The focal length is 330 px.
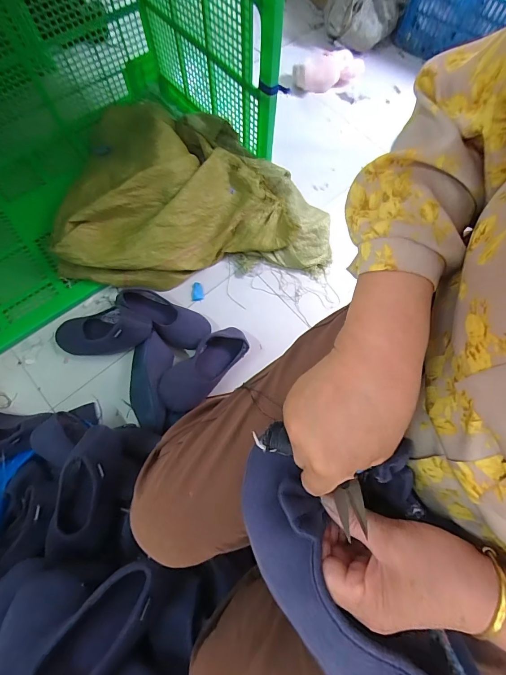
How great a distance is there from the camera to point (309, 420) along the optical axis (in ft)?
0.71

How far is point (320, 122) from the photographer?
3.887 feet

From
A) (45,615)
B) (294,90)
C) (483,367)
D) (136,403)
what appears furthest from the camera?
(294,90)

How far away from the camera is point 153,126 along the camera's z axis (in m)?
0.84

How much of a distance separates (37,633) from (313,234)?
91.6 cm

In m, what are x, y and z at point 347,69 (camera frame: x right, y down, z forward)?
(0.322, -0.914, 1.142)

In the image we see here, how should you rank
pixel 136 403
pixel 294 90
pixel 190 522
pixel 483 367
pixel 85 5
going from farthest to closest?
pixel 294 90 > pixel 85 5 > pixel 136 403 > pixel 190 522 > pixel 483 367

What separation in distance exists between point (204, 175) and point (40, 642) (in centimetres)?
91.2

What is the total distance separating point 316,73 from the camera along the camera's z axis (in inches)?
44.32

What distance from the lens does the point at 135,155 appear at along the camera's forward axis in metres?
0.87

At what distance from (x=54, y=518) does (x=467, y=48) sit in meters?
0.77

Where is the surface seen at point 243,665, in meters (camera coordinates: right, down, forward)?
(-0.008, 0.283, 0.289)

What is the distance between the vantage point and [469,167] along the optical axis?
0.755 ft

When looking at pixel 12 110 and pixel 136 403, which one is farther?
pixel 12 110

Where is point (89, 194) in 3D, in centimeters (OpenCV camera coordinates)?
(-41.2, -36.1, 84.3)

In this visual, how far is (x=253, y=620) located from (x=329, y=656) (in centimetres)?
11.1

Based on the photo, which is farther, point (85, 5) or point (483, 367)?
point (85, 5)

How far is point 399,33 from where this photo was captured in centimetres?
122.3

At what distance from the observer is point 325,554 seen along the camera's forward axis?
0.25 meters

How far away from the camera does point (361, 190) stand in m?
0.28

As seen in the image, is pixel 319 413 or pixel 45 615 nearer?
pixel 319 413

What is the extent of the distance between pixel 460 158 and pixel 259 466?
269 mm
